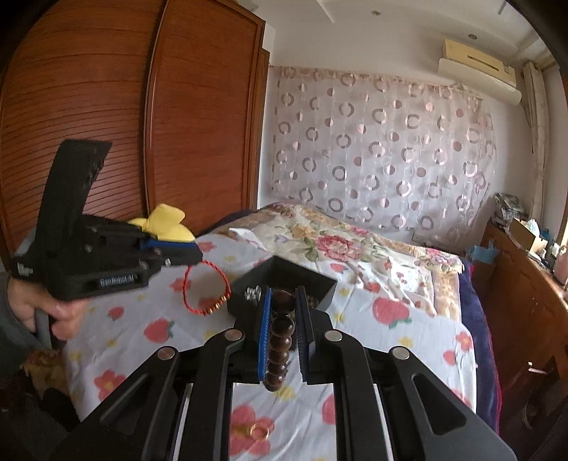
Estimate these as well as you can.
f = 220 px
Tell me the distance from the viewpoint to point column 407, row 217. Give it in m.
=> 1.83 m
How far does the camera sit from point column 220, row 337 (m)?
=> 0.07 m
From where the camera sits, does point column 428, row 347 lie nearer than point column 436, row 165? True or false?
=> True
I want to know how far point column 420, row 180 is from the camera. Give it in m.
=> 1.64 m
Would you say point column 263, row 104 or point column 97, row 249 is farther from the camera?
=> Point column 263, row 104
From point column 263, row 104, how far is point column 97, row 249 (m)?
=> 2.38 m
